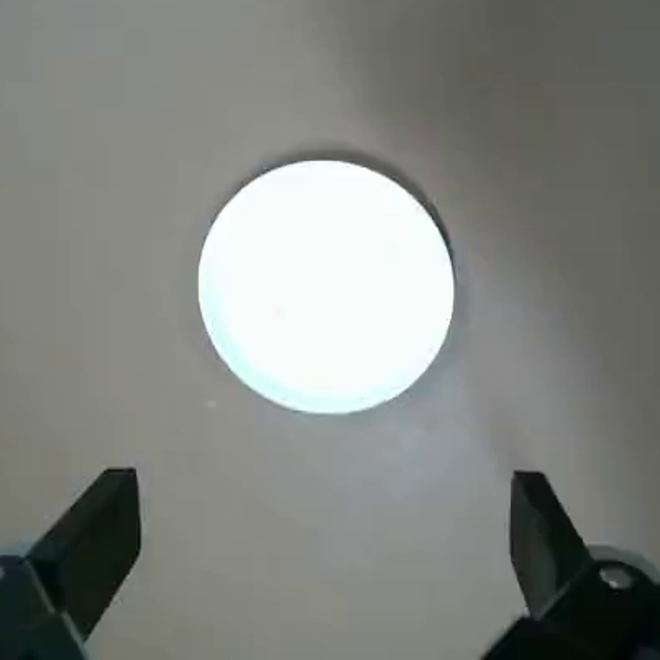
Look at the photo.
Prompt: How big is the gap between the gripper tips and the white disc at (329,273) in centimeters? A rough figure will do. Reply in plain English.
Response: The straight-line distance between the gripper tips and the white disc at (329,273) is 32 cm.

